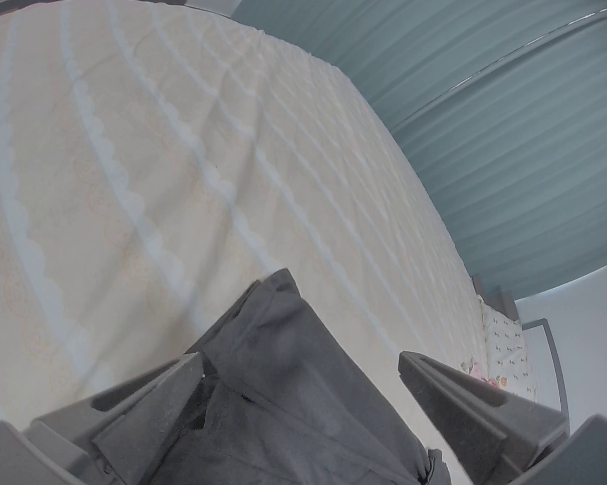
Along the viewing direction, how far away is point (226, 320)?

roughly 14.0 centimetres

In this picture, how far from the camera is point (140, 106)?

roughly 15.4 centimetres

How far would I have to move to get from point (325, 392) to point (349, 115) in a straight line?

roughly 68.1 centimetres

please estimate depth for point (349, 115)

roughly 59.2 centimetres

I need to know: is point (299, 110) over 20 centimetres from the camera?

yes

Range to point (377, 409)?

roughly 18.6 centimetres

